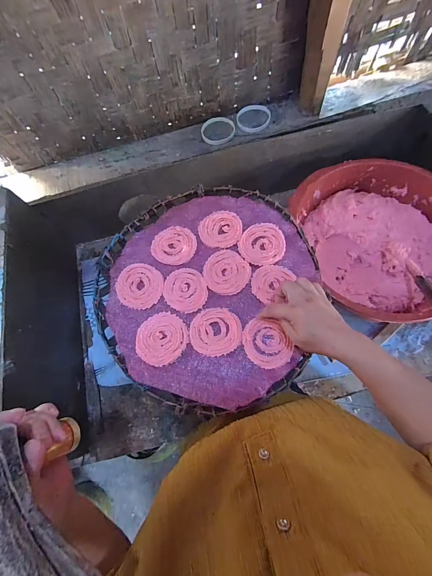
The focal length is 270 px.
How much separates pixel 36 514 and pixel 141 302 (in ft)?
1.004

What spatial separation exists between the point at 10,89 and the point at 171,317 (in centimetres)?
59.5

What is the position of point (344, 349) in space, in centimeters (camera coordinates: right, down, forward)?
(16.1, 7.7, 34.3)

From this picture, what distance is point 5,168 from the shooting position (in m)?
0.777

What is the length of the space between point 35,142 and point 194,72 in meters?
0.430

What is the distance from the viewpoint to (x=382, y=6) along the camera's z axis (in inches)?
24.11

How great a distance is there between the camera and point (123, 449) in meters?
0.591

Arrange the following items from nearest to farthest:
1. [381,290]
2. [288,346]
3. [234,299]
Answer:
[288,346] → [234,299] → [381,290]

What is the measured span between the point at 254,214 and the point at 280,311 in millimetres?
209

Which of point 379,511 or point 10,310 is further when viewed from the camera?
point 10,310

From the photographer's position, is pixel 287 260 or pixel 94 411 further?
pixel 94 411

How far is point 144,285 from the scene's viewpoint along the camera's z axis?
475mm

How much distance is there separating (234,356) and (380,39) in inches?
34.28

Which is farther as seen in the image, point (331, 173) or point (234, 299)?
point (331, 173)

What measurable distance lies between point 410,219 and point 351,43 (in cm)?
46.0

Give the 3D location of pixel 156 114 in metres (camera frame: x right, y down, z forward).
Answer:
(-0.151, -0.443, 0.698)

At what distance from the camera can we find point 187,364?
0.425 meters

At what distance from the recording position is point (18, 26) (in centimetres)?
47.9

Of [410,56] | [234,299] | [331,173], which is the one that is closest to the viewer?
[234,299]

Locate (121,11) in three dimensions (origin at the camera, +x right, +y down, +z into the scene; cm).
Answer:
(-17.0, -49.7, 49.0)

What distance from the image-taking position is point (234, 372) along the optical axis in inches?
16.16

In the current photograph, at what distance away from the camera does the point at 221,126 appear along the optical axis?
0.722 meters

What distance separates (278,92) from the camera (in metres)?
0.721
